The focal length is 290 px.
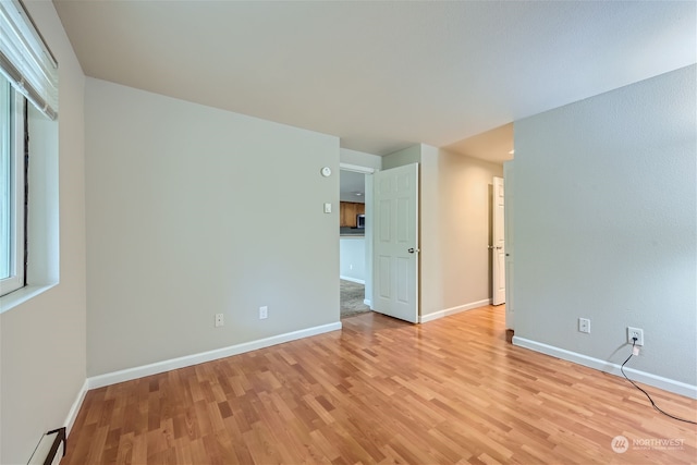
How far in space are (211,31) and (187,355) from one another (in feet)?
7.86

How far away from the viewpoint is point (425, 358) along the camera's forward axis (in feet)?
8.54

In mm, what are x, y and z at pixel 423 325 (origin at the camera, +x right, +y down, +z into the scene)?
(921, 1143, 3594)

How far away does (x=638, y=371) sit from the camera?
2180 mm

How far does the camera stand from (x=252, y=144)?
2.79 metres

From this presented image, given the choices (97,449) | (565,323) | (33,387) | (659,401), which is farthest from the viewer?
(565,323)

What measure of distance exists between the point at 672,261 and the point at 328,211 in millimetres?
2853

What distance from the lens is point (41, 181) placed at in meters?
1.49

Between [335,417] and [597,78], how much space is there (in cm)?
295

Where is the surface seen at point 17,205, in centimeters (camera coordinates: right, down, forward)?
(-157, -13, 138)

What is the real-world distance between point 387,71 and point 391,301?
2839 mm

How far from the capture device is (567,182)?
8.46 ft

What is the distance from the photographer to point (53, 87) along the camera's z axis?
1478 mm

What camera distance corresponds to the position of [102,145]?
2.13 m

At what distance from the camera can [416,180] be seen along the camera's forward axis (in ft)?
11.9

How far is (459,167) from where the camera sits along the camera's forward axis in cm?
409

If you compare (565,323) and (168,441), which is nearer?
(168,441)

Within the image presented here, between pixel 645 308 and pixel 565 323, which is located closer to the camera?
pixel 645 308

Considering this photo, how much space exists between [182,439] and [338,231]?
225 cm

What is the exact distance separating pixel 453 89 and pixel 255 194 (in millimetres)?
1945

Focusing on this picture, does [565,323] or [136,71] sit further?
[565,323]

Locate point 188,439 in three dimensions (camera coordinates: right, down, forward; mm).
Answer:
(-870, 1128, 1586)

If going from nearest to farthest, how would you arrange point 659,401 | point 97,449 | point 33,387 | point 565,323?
1. point 33,387
2. point 97,449
3. point 659,401
4. point 565,323
